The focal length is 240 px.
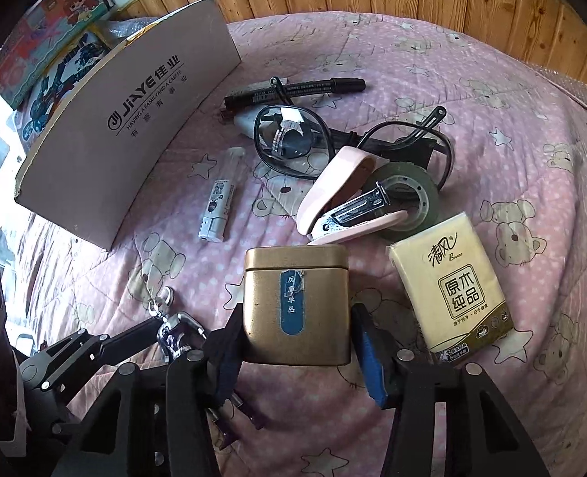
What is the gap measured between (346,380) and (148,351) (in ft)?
0.471

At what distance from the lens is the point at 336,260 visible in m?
0.100

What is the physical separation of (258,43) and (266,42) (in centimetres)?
1.5

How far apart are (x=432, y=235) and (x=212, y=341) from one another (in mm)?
117

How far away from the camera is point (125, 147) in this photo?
0.176 m

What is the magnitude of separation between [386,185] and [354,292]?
0.064 meters

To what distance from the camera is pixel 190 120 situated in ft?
0.781

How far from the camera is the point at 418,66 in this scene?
0.671 feet

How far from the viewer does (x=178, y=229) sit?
17.9 cm

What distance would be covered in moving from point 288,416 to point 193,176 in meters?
0.199

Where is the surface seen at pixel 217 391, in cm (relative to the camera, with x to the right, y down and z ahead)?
(-2.5, 4.9, 6.4)

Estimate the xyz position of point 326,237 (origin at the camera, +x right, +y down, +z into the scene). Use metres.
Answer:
(0.018, 0.000, 0.131)

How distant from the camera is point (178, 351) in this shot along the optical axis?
13.2cm

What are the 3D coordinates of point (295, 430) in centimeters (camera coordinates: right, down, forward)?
(0.0, 11.3, 10.9)

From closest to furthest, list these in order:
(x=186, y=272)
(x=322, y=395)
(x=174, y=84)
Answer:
(x=322, y=395) < (x=186, y=272) < (x=174, y=84)

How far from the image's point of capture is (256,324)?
0.312ft

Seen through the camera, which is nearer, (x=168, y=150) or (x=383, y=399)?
(x=383, y=399)

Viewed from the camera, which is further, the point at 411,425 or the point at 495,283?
the point at 495,283

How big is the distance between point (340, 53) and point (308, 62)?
0.046m

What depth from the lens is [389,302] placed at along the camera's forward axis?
12.8 cm

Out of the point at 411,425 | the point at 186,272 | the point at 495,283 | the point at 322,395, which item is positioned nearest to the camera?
the point at 411,425

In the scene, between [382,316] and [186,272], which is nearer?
[382,316]

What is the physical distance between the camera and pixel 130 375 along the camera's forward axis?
5.9 cm
